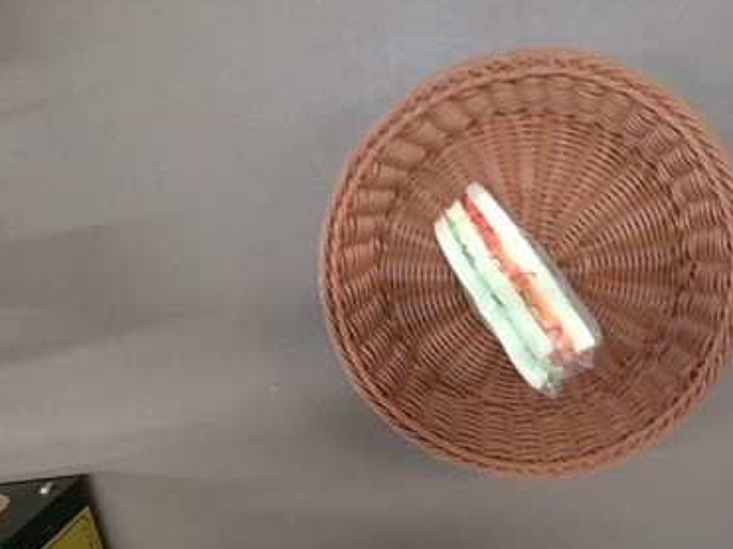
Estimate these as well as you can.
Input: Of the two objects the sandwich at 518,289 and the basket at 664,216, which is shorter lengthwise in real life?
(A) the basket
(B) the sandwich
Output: B
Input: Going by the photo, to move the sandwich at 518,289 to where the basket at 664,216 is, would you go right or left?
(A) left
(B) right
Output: B
